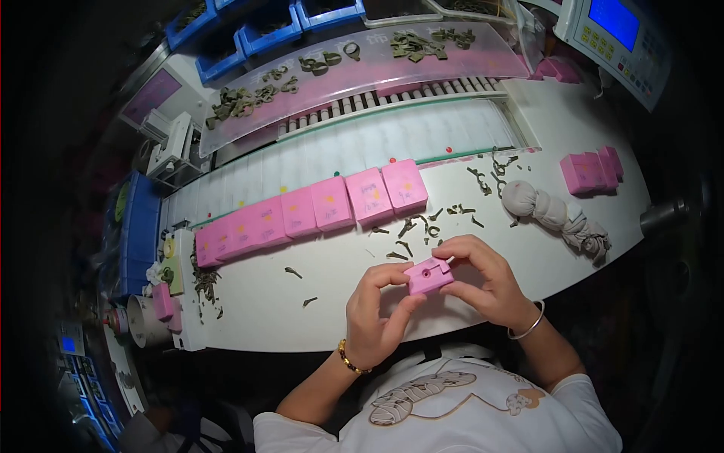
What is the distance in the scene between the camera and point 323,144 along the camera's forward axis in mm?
389

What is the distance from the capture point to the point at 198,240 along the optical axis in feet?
1.218

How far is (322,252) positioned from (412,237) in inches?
5.52

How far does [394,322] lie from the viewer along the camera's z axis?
0.795 ft

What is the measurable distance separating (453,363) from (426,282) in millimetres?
167

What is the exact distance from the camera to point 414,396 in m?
0.210

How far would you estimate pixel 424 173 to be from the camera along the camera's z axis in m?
0.356

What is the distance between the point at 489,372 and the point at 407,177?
0.298 meters

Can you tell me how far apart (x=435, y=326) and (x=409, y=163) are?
243 millimetres

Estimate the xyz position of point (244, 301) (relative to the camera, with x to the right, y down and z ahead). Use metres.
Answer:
(-0.216, 0.134, 0.360)

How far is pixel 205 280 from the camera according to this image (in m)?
0.380

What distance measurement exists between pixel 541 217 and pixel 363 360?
0.325m

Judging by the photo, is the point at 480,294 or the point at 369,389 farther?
the point at 369,389

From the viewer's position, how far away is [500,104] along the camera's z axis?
14.97 inches

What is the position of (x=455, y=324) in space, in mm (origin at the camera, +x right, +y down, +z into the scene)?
(132, 142, 298)

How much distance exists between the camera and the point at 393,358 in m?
0.387

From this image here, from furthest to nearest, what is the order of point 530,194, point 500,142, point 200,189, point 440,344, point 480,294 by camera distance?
point 200,189 > point 440,344 > point 500,142 > point 530,194 > point 480,294

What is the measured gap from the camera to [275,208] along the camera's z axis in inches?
13.89

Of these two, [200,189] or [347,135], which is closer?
[347,135]

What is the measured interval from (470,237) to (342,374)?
0.760 feet

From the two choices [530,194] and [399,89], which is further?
[399,89]

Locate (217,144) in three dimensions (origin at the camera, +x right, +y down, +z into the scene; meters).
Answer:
(-0.264, -0.148, 0.334)

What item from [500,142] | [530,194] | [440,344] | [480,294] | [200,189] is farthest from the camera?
[200,189]
